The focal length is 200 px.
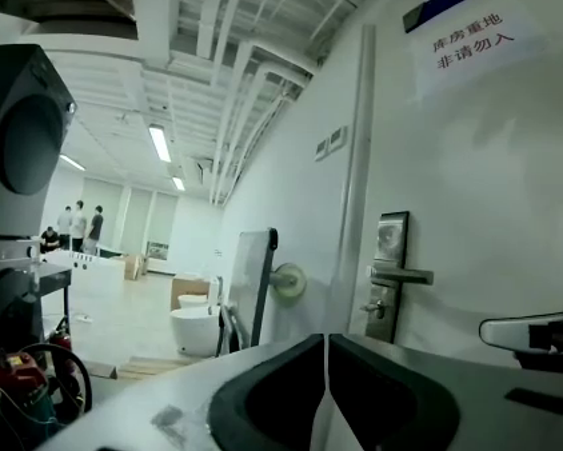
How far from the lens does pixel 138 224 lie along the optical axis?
17.452 ft

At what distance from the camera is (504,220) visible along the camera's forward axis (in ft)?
0.59

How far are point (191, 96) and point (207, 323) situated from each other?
97.03 inches

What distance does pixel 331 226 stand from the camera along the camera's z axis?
2.102 ft

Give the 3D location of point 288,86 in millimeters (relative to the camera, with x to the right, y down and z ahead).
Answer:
(20, -1073, 1404)

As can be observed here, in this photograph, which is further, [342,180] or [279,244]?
[279,244]

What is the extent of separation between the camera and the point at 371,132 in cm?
49.7

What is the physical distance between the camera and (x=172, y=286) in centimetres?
287.3

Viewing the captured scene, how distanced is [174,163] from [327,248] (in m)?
4.18

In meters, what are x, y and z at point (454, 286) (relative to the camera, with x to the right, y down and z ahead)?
(0.266, 0.095, 0.236)

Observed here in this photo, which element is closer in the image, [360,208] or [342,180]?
[360,208]

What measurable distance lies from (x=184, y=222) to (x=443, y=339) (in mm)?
5957

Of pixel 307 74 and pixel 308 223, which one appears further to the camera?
pixel 307 74

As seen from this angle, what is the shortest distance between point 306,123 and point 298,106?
377 mm

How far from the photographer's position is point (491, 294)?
0.18 meters

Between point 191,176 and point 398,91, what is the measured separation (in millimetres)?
4675

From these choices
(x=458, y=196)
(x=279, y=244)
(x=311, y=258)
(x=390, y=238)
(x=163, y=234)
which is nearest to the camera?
(x=458, y=196)

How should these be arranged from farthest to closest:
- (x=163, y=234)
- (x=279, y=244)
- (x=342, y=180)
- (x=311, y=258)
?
(x=163, y=234), (x=279, y=244), (x=311, y=258), (x=342, y=180)

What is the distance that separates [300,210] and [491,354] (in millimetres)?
812

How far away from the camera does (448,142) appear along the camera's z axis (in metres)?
0.28

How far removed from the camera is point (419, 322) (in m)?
0.28

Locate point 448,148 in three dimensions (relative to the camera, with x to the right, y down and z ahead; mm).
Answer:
(301, -150, 283)

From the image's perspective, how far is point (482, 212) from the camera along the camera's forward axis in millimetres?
215
